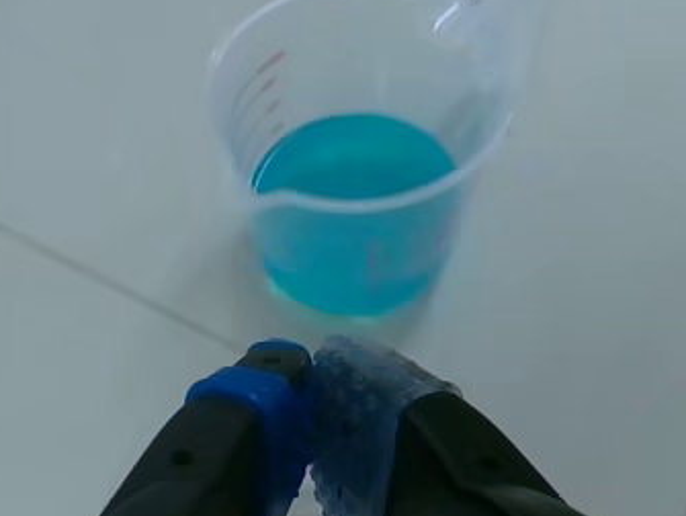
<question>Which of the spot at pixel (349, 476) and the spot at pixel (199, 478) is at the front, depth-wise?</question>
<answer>The spot at pixel (199, 478).</answer>
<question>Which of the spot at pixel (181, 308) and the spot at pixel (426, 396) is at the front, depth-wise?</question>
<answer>The spot at pixel (426, 396).</answer>
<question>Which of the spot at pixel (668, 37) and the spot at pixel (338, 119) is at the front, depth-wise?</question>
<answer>The spot at pixel (338, 119).</answer>
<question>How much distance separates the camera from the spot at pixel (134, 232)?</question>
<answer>Estimated at 35cm.</answer>
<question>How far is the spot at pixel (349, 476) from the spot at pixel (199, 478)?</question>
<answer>Around 4cm.</answer>
